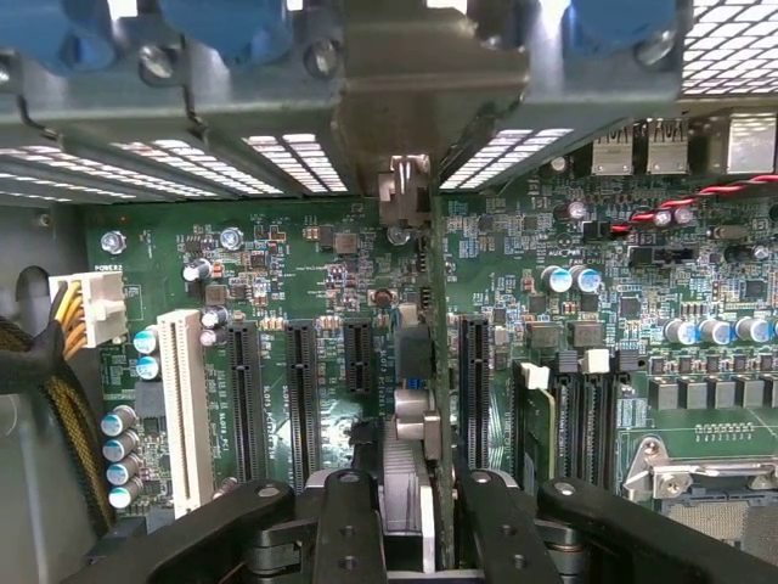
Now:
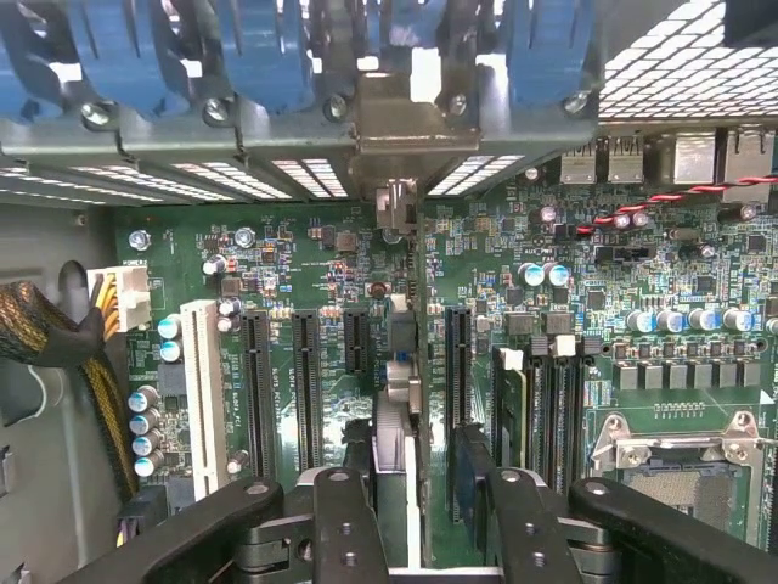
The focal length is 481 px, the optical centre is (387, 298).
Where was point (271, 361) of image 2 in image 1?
[262, 379]
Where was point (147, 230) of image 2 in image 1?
[122, 231]
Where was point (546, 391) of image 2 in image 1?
[574, 411]
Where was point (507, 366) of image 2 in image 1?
[531, 385]
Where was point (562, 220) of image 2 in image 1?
[591, 218]
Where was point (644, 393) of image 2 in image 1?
[685, 413]
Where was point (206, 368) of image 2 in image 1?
[187, 386]
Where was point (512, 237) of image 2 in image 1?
[534, 237]
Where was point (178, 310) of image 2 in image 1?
[155, 322]
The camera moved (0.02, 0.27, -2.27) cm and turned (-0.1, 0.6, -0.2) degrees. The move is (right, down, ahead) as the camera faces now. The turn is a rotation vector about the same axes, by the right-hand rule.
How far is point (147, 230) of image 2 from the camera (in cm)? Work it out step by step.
Match in image 1: (122, 231)
Lens distortion: small
Without the rotation = (122, 231) rotated by (0.1, -0.6, 0.2) degrees = (116, 229)
Parallax in x = 116 − 147 = -31 px
Pixels from centre = 116 − 387 = -271 px
Depth = (focal length × move right − pixels from centre × move ahead) ÷ parallax = (481 × 0.02 − (-271) × (-2.27)) ÷ (-31) = (9.62 − 615.17) ÷ (-31) = -605.55 ÷ (-31) = 19.5 cm
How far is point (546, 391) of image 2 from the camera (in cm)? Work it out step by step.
Match in image 1: (574, 411)
Lens distortion: small
Without the rotation = (574, 411) rotated by (0.1, -0.6, 0.2) degrees = (568, 410)
Parallax in x = 568 − 546 = 22 px
Pixels from centre = 568 − 387 = 181 px
Depth = (focal length × move right − pixels from centre × move ahead) ÷ parallax = (481 × 0.02 − 181 × (-2.27)) ÷ 22 = (9.62 − (-410.87)) ÷ 22 = 420.49 ÷ 22 = 19.1 cm
